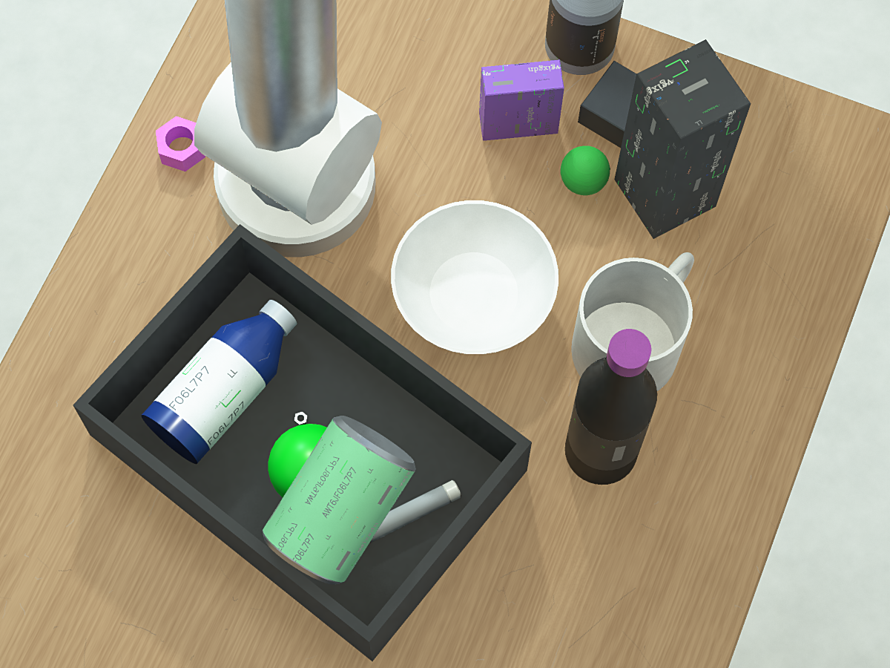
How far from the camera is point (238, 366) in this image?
1426 millimetres

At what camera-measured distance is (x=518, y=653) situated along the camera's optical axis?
1.403 meters

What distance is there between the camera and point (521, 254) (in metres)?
1.512

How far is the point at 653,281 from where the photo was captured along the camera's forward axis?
145.5 centimetres

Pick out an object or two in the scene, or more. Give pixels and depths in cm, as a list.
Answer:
- ball (585, 170): 151.3 cm
- nut (174, 133): 155.8 cm

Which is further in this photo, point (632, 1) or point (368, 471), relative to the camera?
point (632, 1)

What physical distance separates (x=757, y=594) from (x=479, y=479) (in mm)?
980

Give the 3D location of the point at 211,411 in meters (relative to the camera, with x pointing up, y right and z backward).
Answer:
(-0.062, -0.186, -1.416)

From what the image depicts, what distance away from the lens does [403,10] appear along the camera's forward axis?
1617 millimetres

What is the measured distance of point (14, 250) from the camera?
2.501 meters

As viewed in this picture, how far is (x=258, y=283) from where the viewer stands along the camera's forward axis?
151.4 cm

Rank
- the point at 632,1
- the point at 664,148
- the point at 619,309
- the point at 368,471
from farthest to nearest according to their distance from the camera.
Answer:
the point at 632,1
the point at 619,309
the point at 664,148
the point at 368,471

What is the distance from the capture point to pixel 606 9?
4.927 feet

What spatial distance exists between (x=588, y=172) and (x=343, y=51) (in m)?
0.258

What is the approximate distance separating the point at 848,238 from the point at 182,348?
22.71 inches

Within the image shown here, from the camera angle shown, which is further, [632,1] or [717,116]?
[632,1]

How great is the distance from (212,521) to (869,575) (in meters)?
1.217

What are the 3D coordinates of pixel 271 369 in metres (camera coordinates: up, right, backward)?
(-0.029, -0.140, -1.444)
